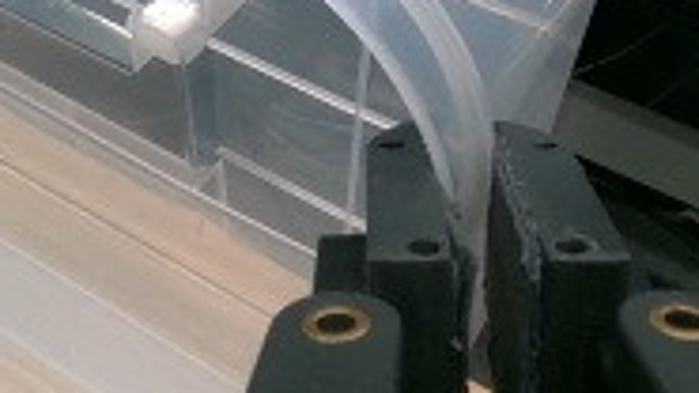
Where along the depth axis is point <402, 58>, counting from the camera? The depth is 0.094 meters.
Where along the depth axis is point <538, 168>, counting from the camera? The depth is 0.093 meters.
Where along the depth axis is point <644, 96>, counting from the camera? The depth is 1.798 meters.
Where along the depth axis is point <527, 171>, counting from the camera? The depth is 0.093 meters.
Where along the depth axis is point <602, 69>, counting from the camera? The depth is 1.811 meters.
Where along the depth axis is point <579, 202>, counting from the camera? The depth is 0.086 meters.
